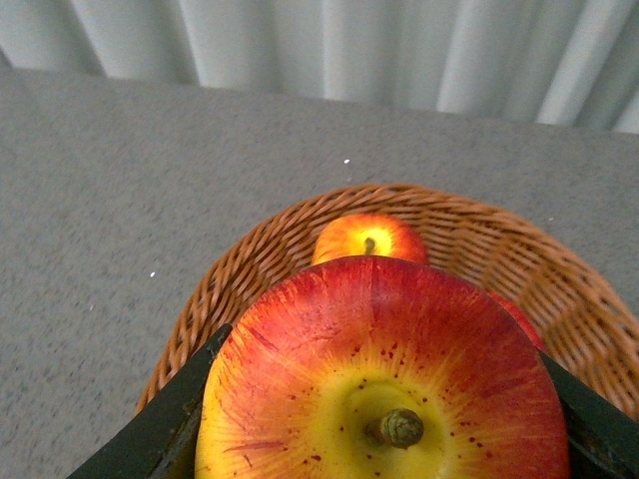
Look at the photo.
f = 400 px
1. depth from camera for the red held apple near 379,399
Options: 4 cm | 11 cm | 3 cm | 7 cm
7 cm
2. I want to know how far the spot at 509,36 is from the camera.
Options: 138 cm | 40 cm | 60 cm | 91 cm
40 cm
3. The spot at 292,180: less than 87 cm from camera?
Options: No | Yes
Yes
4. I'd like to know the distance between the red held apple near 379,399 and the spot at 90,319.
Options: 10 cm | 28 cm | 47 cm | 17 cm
28 cm
